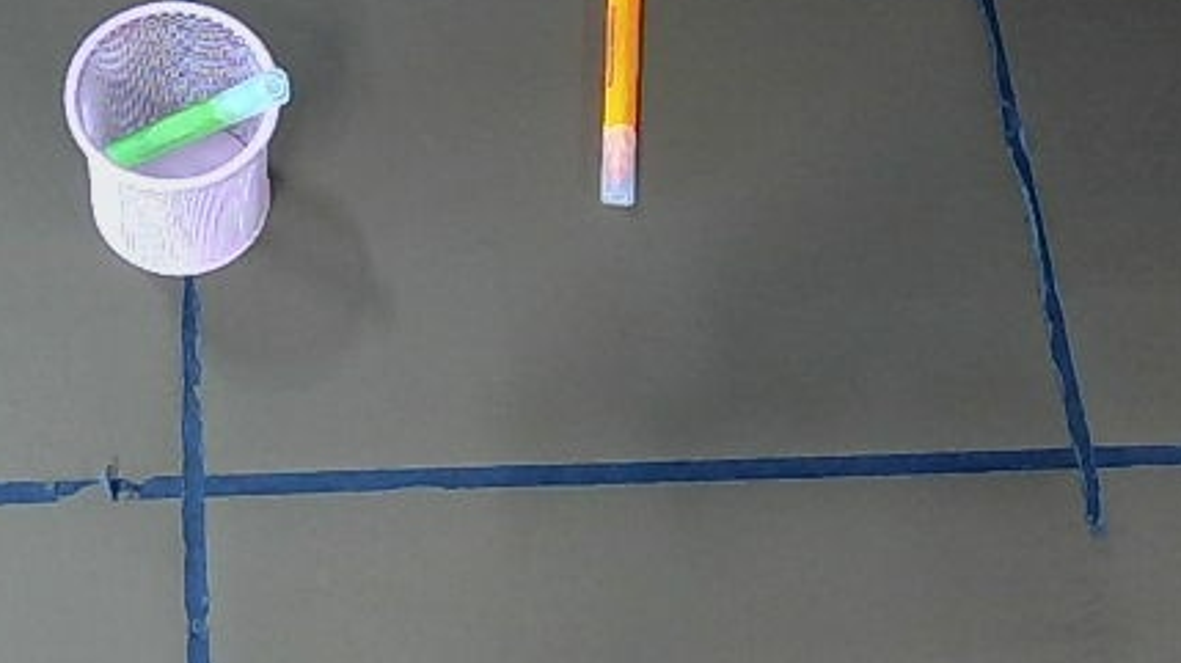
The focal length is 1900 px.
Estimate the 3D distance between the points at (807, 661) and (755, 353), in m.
0.144
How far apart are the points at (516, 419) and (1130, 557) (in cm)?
27.8
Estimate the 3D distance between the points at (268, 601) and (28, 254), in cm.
19.6
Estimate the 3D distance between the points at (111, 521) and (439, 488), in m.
0.144
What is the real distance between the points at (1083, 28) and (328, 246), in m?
0.402
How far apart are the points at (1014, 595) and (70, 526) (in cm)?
41.5
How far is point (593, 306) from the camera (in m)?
0.880
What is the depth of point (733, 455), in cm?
85.1
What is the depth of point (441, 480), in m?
0.842
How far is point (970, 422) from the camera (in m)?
0.864
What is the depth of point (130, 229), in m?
0.856
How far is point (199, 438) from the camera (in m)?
0.843
